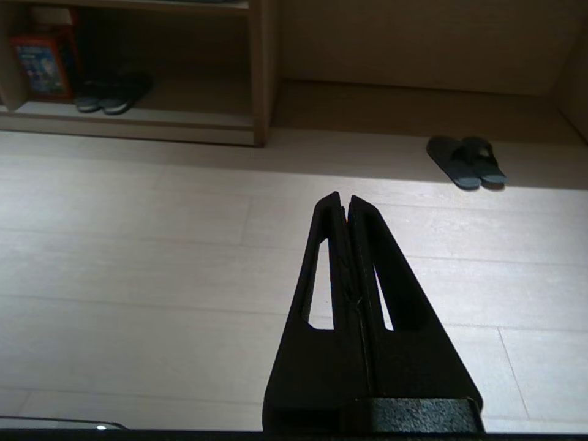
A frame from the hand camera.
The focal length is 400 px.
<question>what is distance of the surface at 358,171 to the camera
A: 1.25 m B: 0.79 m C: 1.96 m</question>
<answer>A: 1.25 m</answer>
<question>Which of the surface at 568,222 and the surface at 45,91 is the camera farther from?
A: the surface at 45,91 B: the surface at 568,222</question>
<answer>A: the surface at 45,91</answer>
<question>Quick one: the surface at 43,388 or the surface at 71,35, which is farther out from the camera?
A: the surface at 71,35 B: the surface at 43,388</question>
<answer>A: the surface at 71,35</answer>
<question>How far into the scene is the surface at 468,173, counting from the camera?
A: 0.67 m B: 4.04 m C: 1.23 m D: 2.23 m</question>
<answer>C: 1.23 m</answer>
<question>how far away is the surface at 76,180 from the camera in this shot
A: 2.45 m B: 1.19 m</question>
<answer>B: 1.19 m</answer>
